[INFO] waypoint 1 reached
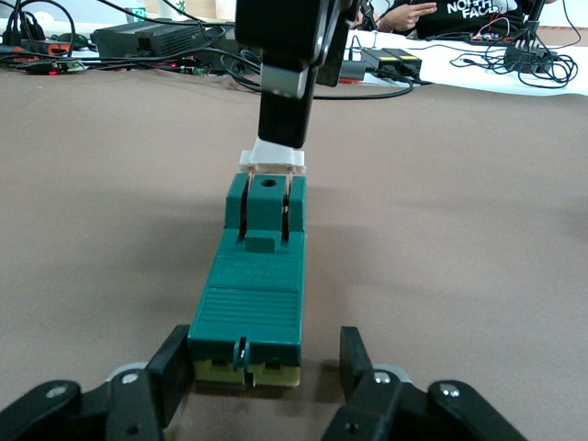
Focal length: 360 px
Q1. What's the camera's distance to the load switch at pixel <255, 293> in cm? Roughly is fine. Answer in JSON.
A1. {"result_cm": 15}

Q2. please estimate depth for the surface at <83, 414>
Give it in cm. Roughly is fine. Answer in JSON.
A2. {"result_cm": 10}

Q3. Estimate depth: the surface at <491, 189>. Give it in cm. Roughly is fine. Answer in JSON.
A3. {"result_cm": 29}

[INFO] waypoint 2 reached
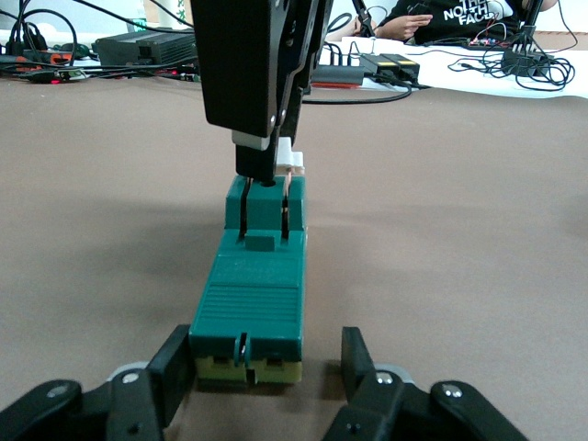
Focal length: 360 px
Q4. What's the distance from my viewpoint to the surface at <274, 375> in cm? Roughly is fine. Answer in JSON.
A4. {"result_cm": 14}

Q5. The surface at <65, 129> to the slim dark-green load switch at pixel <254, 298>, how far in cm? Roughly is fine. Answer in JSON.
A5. {"result_cm": 38}

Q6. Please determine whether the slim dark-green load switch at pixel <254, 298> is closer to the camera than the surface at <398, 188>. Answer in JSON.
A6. {"result": true}

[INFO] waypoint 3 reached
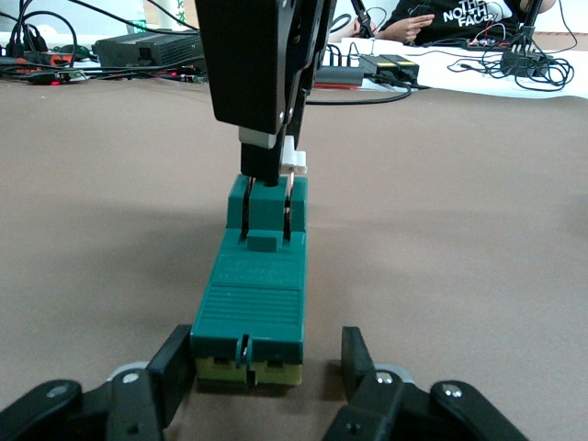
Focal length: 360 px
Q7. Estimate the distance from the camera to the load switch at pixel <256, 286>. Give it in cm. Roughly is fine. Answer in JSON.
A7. {"result_cm": 15}

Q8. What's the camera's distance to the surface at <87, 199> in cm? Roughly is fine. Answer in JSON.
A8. {"result_cm": 27}

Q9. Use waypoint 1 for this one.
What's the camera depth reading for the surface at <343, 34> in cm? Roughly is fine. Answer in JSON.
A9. {"result_cm": 22}

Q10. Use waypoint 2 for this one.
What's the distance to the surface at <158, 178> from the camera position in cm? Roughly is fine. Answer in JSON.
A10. {"result_cm": 30}

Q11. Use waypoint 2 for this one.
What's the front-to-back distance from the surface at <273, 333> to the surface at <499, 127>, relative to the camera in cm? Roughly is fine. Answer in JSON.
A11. {"result_cm": 30}

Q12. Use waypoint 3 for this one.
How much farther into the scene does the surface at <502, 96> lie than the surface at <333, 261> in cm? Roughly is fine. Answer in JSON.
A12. {"result_cm": 34}

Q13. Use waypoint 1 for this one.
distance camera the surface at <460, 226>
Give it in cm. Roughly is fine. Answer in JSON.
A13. {"result_cm": 25}

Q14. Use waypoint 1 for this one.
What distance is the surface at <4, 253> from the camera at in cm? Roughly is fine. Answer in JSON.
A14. {"result_cm": 21}

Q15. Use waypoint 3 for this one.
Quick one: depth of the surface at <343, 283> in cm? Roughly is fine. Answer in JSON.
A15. {"result_cm": 20}

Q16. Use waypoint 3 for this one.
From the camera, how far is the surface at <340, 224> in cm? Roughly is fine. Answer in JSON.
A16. {"result_cm": 25}

